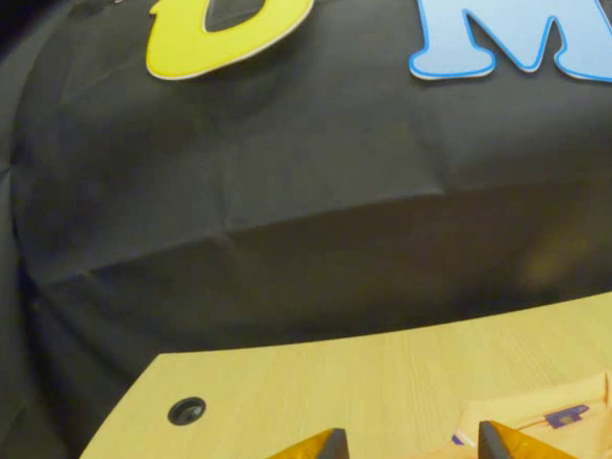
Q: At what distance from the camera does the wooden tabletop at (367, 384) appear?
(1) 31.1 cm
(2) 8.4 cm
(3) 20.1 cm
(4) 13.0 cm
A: 1
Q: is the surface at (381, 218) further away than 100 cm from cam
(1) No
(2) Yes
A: 1
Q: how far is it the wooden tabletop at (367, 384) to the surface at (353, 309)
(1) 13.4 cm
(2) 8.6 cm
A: 1
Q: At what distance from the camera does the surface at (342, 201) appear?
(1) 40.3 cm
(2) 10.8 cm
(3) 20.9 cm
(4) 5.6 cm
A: 1
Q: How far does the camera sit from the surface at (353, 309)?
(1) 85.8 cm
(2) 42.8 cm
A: 2
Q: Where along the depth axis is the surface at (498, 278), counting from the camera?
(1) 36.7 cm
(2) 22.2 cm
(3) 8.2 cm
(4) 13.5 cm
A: 1
